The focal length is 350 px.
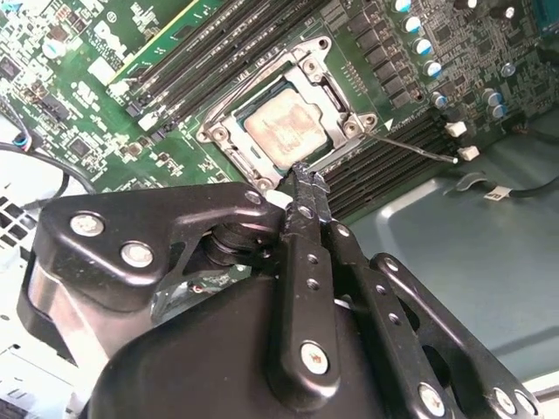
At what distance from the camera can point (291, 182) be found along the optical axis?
5.99 inches

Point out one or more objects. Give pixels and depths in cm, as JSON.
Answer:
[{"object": "silvery cpu cover", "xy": [325, 80], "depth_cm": 20.8}, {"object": "thin metal locking lever", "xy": [421, 150], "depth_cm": 22.8}]

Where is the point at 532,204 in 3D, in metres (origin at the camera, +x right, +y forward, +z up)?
(0.137, 0.184, 0.002)

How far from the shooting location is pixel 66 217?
2.70 inches

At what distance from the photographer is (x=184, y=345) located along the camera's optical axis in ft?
0.197

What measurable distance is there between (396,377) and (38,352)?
0.821ft

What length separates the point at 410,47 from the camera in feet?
0.652

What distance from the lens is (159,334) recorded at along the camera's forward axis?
0.199 ft

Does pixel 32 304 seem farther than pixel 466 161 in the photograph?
No

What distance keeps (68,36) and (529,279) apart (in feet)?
0.900

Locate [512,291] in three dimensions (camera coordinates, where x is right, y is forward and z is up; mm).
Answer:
(109, 160, -39)

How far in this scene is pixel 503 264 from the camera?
0.172 metres

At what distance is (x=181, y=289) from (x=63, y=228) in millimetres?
260

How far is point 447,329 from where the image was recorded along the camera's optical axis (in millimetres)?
97

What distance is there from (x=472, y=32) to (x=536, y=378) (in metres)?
0.177

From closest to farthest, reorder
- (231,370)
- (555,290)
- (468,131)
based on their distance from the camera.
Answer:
1. (231,370)
2. (555,290)
3. (468,131)

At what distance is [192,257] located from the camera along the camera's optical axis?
0.104 m
